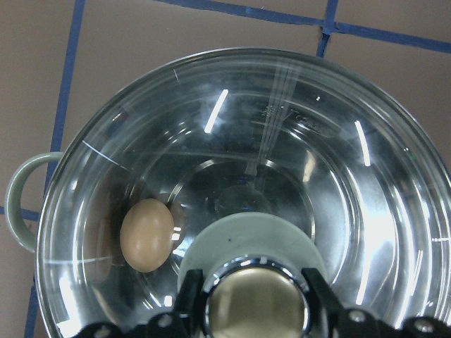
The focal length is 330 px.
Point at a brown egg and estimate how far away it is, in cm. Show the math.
Location: (148, 224)
Edge pixels: (144, 272), (149, 199)
Apparent size = √((149 - 144)² + (272 - 199)²) = 73 px
Actual size ≈ 5.7 cm
Depth = focal length × actual size / apparent size = 330 × 5.7 / 73 = 25.8 cm
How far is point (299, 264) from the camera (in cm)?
15.4
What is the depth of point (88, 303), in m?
0.209
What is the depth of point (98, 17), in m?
0.323
